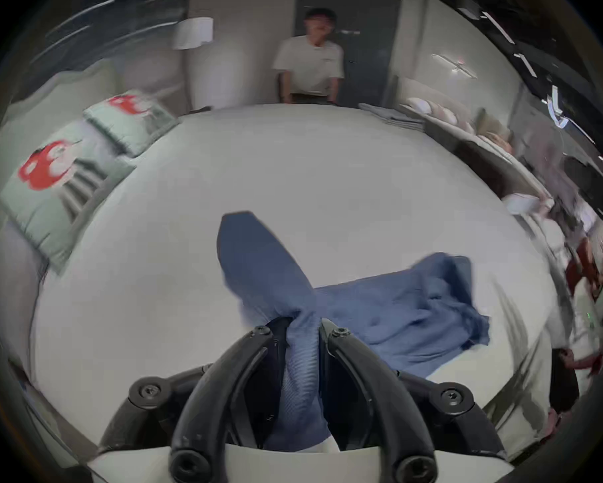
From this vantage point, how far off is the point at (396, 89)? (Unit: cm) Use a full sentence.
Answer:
The camera is separated from the point at (396, 89) by 191.6 cm.
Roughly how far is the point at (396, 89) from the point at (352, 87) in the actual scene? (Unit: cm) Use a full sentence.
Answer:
Measured in 3D, the distance from the point at (396, 89) to the point at (352, 87) is 66.2 cm.
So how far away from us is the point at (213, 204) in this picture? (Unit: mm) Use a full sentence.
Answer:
The point at (213, 204) appears at a camera distance of 319 mm.
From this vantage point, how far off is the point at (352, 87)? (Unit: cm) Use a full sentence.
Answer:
The point at (352, 87) sits 203.6 cm from the camera.
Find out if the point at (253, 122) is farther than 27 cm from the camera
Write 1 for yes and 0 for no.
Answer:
1
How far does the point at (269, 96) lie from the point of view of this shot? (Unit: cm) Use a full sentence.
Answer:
The camera is separated from the point at (269, 96) by 196.4 cm.
